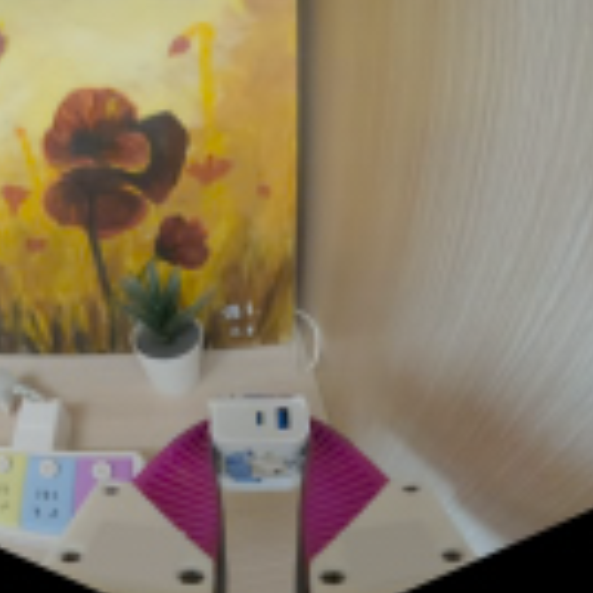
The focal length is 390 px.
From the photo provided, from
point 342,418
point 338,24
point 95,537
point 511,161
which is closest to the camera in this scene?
point 95,537

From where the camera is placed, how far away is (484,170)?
0.127 m

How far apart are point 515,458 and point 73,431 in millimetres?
340

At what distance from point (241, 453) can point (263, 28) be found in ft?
0.979

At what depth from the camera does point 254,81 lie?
277mm

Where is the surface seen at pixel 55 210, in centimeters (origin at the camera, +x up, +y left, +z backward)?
(7.3, 20.9, -28.4)

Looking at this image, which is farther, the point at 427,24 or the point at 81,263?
the point at 81,263

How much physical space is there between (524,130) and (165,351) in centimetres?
31.0

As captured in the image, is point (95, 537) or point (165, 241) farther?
point (165, 241)

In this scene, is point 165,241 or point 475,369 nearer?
point 475,369

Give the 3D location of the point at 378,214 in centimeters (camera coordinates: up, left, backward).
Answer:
(4.7, -4.8, -21.9)

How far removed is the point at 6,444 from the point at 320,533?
33.6 centimetres

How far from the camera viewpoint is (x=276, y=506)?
272mm

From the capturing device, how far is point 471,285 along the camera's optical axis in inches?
5.71

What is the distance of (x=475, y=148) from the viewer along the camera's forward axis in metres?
0.129

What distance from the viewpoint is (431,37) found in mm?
135

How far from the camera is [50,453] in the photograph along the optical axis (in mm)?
239

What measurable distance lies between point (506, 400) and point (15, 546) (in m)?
0.348

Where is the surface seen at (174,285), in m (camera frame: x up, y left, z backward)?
(0.008, 0.098, -0.305)

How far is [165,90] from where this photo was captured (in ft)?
0.864

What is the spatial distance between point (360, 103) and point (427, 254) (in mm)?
110

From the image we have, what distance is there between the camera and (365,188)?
0.765 feet

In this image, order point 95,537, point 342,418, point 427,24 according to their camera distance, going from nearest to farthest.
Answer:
point 95,537 → point 427,24 → point 342,418
